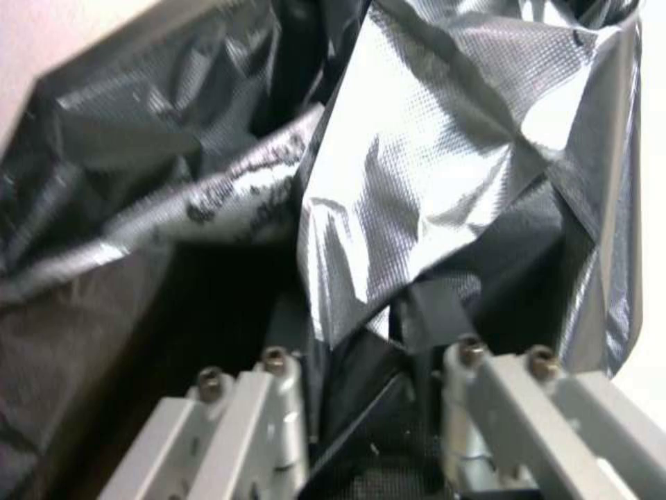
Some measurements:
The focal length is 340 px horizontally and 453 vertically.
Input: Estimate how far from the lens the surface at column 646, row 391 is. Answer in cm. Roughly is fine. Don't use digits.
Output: Nineteen centimetres
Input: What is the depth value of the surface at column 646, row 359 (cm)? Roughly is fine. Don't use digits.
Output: Nineteen centimetres
